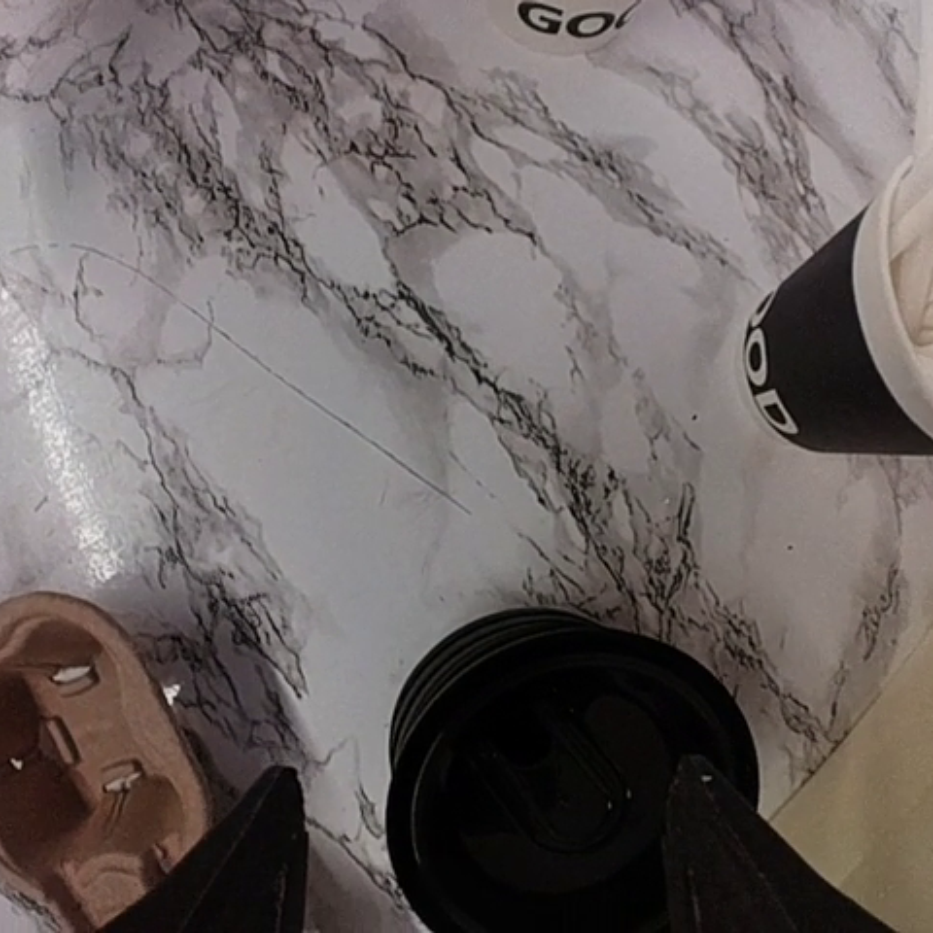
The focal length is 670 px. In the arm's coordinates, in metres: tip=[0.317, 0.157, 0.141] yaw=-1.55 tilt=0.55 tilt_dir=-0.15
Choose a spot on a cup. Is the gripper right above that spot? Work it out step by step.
Cup: pixel (562, 28)
Where the gripper would land: (460, 706)
Error right in the picture ≈ 0.045 m
Error up in the picture ≈ 0.228 m
Picture right, in the arm's axes = (cos(yaw), sin(yaw)) = (cos(-1.55), sin(-1.55)) = (0.021, -1.000)
Picture up, in the arm's axes = (-sin(yaw), cos(yaw)) = (1.000, 0.021)
Move = error right × picture right + error up × picture up = 0.045 × (0.021, -1.000) + 0.228 × (1.000, 0.021) = (0.229, -0.040) m
Target = tip + move = (0.317, 0.157) + (0.229, -0.040) = (0.546, 0.117) m
Length of the move = √(0.229² + (-0.040)²) = 0.232 m
Lined up (within 0.02 m)? 0.232 ≥ 0.02, so no
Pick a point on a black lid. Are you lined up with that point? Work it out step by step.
Black lid: pixel (545, 727)
Where the gripper would land: (460, 706)
Error right in the picture ≈ 0.022 m
Error up in the picture ≈ -0.010 m
Picture right, in the arm's axes = (cos(yaw), sin(yaw)) = (cos(-1.55), sin(-1.55)) = (0.021, -1.000)
Picture up, in the arm's axes = (-sin(yaw), cos(yaw)) = (1.000, 0.021)
Move = error right × picture right + error up × picture up = 0.022 × (0.021, -1.000) + (-0.010) × (1.000, 0.021) = (-0.010, -0.022) m
Target = tip + move = (0.317, 0.157) + (-0.010, -0.022) = (0.307, 0.135) m
Length of the move = √((-0.010)² + (-0.022)²) = 0.024 m
Lined up (within 0.02 m)? 0.024 ≥ 0.02, so no
